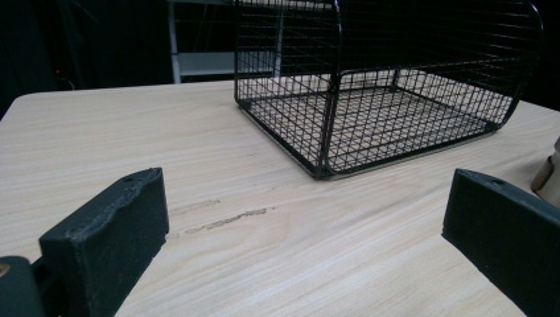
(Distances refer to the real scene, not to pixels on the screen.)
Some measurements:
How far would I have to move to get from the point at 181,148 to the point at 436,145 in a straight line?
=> Straight line: 0.286 m.
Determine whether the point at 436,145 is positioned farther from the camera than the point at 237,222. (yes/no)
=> yes
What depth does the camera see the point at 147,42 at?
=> I'd say 1.728 m.
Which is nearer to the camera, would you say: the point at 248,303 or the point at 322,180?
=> The point at 248,303 is in front.
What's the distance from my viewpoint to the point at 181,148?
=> Estimated at 0.298 m.
